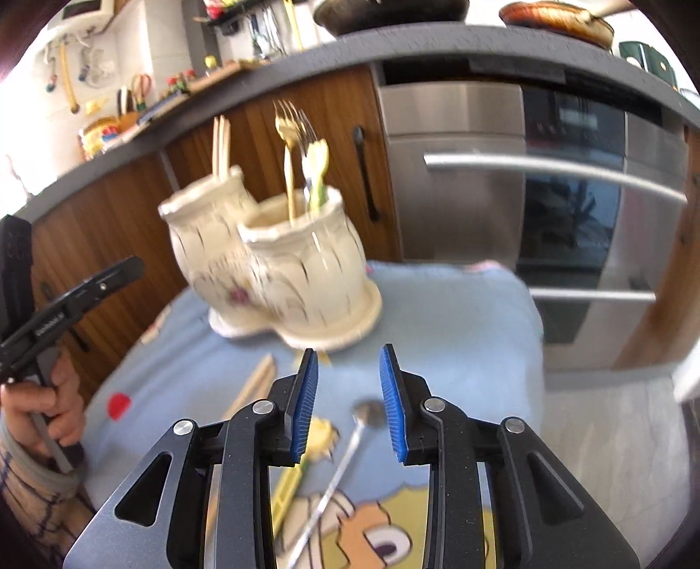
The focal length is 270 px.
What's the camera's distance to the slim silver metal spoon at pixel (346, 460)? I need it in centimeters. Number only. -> 14.9
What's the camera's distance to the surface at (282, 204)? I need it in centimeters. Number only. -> 21.6
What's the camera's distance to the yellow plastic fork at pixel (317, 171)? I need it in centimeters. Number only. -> 19.4
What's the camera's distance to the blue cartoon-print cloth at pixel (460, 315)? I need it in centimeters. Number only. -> 22.5
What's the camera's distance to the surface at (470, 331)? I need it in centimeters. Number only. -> 20.8
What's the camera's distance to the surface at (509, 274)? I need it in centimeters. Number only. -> 26.5
